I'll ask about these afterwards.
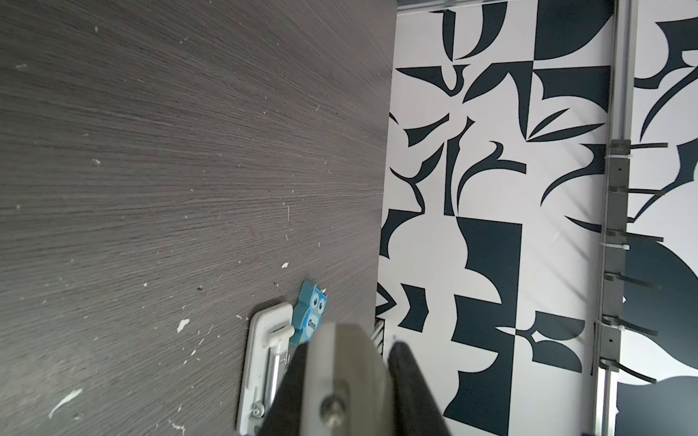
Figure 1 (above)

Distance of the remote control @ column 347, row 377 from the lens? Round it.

3 inches

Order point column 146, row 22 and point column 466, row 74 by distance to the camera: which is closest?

point column 146, row 22

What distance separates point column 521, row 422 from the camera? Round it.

28 inches

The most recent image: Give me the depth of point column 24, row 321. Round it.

7 inches

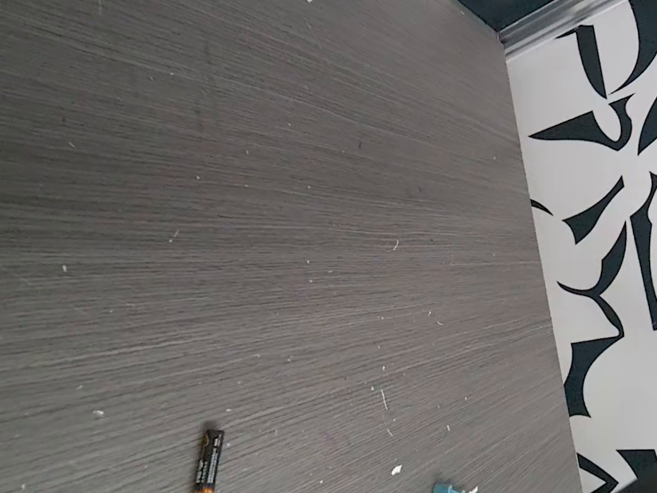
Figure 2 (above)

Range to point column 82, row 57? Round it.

13 inches

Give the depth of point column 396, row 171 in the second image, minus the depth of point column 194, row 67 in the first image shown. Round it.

11 inches

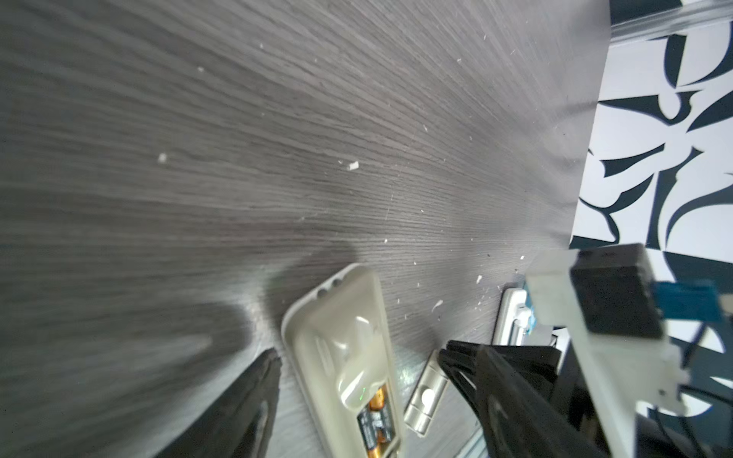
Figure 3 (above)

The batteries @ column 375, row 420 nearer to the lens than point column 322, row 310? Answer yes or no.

no

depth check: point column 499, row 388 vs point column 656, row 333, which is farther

point column 656, row 333

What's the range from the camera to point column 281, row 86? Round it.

4 inches

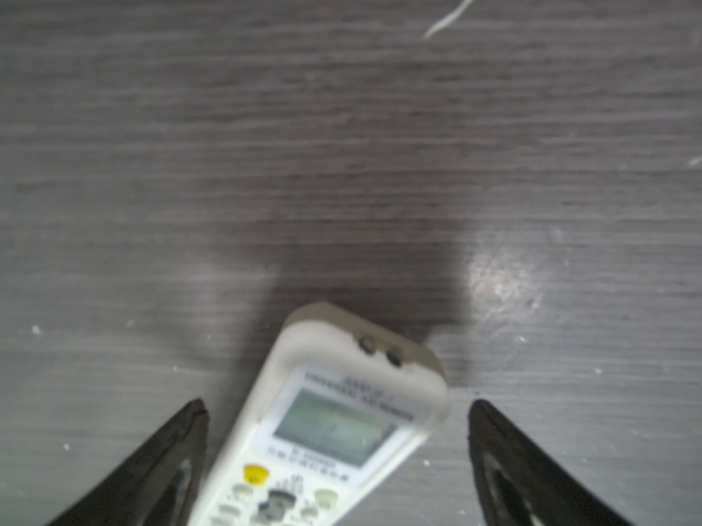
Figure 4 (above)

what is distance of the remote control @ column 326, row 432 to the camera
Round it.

3 inches

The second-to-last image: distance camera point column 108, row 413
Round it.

3 inches

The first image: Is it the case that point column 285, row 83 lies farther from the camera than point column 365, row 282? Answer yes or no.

no

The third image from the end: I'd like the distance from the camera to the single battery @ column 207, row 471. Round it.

12 inches

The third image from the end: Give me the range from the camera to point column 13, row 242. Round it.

11 inches

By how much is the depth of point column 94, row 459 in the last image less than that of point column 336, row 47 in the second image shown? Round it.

14 inches

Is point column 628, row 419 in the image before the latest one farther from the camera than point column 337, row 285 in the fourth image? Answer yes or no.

yes

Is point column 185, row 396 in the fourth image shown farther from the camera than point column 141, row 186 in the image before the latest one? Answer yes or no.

yes

